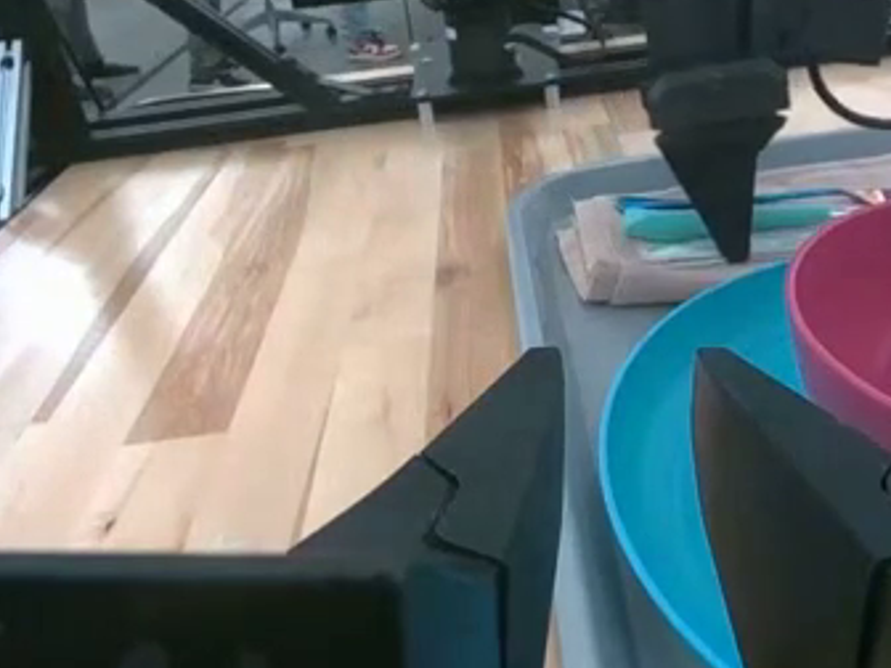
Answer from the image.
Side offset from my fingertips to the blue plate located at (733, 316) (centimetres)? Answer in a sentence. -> Seen from the wrist camera, the blue plate is offset from the fingertips by 6.8 centimeters to the right.
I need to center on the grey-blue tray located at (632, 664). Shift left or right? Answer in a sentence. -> Horizontally, the grey-blue tray is offset from the gripper to the right.
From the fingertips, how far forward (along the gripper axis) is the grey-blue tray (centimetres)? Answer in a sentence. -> The axial distance from the jaws to the grey-blue tray is 8.8 centimeters.
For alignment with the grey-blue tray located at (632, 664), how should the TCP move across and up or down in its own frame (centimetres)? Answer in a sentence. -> The sideways and vertical offset from the gripper's axis to the grey-blue tray located at (632, 664) is 1.4 centimeters to the right and 14.4 centimeters down.
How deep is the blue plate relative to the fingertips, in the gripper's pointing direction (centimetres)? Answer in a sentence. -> Depth-wise, along the approach, the blue plate lies in front of the fingers by 22.9 centimeters.
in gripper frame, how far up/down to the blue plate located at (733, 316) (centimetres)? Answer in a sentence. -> The up/down move of the end effector in its own frame that lines it up with the blue plate located at (733, 316) is 10.4 centimeters down.
